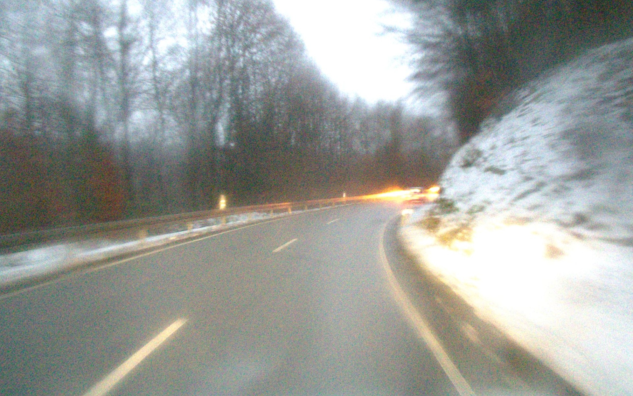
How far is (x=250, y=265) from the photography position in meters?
11.7

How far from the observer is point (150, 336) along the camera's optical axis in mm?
6072

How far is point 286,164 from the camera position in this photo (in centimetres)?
4918

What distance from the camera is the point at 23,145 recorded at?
57.4 ft

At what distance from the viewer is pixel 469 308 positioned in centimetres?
741

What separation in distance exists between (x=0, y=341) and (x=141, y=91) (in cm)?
2607

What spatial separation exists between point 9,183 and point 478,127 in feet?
49.6

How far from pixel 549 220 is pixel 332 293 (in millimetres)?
4439

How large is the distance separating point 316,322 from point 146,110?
26.9m

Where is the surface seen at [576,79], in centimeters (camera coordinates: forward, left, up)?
(1372, -633, 276)

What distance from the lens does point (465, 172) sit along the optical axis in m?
16.0

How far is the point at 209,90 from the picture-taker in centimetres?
3151

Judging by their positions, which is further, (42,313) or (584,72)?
(584,72)

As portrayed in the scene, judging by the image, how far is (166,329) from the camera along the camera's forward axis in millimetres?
6358

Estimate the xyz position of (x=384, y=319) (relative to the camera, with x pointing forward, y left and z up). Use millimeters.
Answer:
(7244, -870, -1483)

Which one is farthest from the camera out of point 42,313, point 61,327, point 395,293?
point 395,293

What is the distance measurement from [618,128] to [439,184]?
7408 mm

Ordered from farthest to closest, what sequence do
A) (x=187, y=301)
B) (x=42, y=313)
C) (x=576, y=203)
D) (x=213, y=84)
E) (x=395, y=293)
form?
1. (x=213, y=84)
2. (x=576, y=203)
3. (x=395, y=293)
4. (x=187, y=301)
5. (x=42, y=313)

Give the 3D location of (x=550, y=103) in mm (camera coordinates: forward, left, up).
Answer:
(13482, -5610, 2149)

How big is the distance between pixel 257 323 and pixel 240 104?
30548mm

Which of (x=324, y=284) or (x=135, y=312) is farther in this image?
(x=324, y=284)

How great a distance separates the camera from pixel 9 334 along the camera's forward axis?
19.7 feet

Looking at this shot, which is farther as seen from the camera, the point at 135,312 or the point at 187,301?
the point at 187,301
